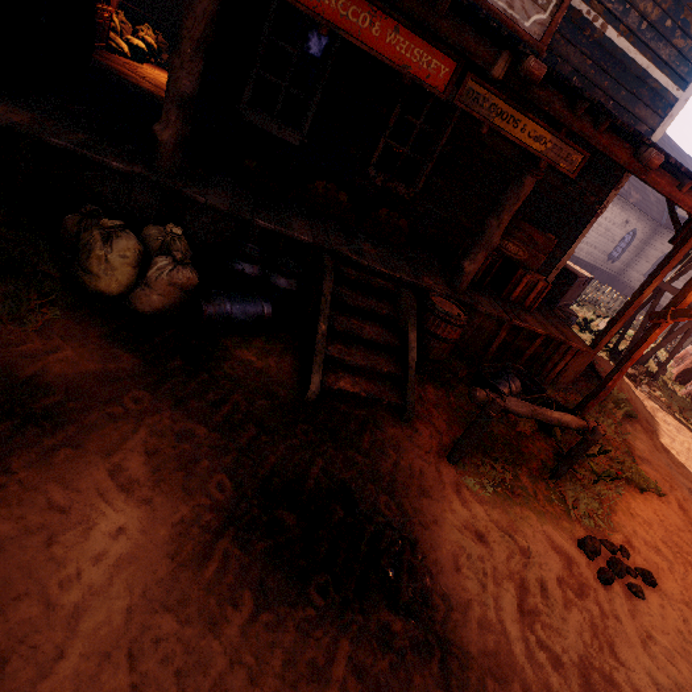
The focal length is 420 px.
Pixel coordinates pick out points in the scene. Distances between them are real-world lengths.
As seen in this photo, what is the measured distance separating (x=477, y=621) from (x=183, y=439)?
2.57 meters

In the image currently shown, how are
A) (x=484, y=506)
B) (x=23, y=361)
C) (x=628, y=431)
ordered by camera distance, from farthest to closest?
(x=628, y=431)
(x=484, y=506)
(x=23, y=361)

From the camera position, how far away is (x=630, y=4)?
5.81 m

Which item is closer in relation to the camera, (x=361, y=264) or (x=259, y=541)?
(x=259, y=541)

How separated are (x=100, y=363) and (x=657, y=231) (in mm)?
32828

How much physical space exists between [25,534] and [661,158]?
675cm

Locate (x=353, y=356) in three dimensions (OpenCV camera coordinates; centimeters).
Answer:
(10, 12, 471)

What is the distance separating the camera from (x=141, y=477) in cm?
292

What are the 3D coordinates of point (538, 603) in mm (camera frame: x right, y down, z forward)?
(1599, 2122, 3420)

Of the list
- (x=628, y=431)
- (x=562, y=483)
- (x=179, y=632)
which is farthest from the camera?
(x=628, y=431)

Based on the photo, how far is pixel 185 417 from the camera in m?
3.50

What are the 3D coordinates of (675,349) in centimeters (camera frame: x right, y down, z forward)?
(864, 10, 1051)

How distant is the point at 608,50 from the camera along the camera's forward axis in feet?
20.0

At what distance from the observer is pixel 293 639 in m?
2.49

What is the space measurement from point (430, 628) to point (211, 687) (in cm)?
146

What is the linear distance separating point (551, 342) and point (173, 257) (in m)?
5.76

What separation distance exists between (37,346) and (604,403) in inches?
331

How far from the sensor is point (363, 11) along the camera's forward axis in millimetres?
3899

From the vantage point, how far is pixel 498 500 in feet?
14.2

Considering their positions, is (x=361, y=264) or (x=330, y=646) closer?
(x=330, y=646)

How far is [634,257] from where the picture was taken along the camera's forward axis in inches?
1073

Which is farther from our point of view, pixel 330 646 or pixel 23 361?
pixel 23 361

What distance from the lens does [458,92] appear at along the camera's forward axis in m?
4.39
